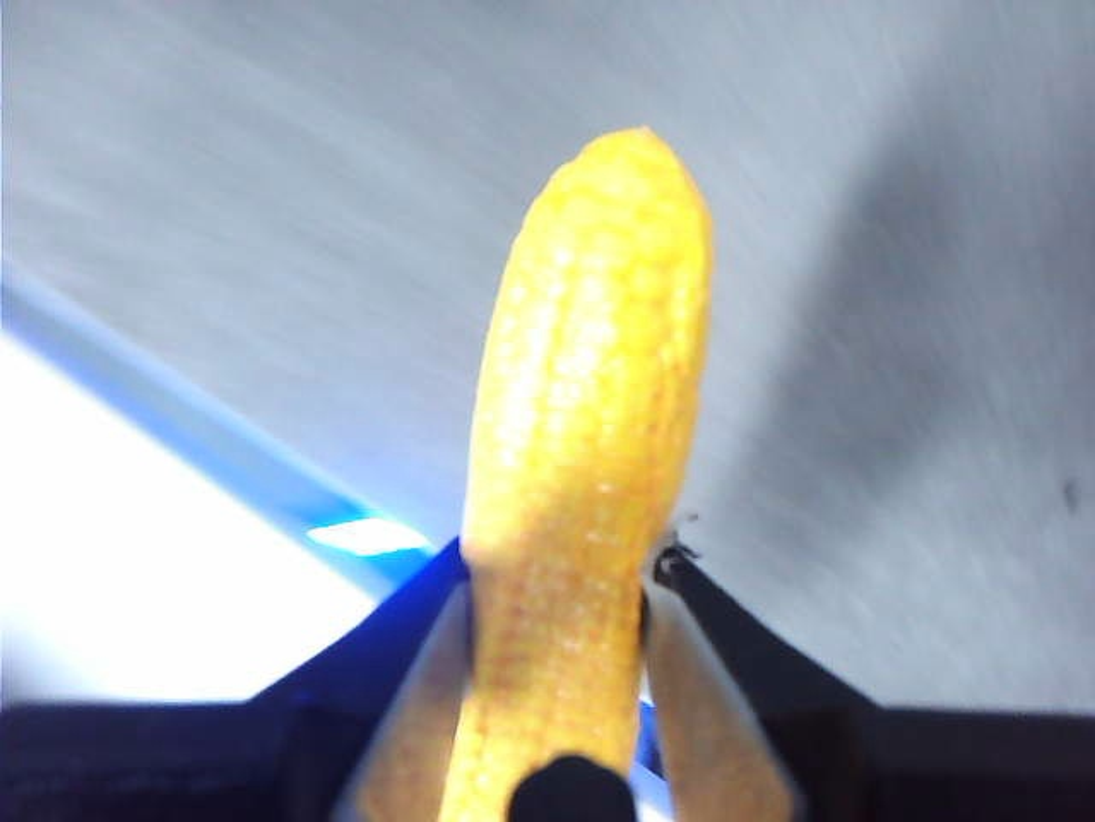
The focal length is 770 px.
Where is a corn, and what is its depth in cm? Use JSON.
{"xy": [587, 398], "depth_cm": 10.8}
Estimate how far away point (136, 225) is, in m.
0.31
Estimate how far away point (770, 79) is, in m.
0.24
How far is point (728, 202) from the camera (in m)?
0.25
